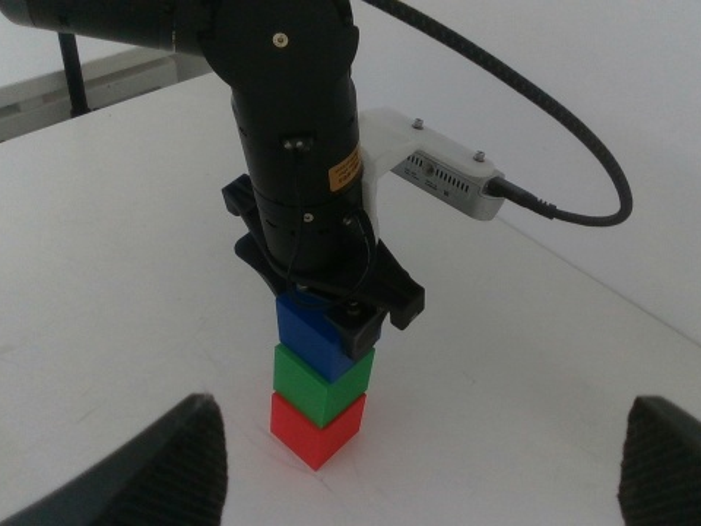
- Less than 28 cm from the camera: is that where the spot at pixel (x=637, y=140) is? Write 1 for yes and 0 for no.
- 0
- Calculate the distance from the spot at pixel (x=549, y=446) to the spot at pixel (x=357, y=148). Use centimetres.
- 36 cm
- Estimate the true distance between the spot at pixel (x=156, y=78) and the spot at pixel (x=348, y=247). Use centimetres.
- 77 cm
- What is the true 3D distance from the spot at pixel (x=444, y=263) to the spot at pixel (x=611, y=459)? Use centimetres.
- 26 cm
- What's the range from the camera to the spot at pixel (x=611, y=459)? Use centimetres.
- 54 cm
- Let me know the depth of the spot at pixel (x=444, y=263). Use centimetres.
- 70 cm
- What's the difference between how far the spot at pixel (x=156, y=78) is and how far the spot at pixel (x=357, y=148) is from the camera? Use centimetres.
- 70 cm
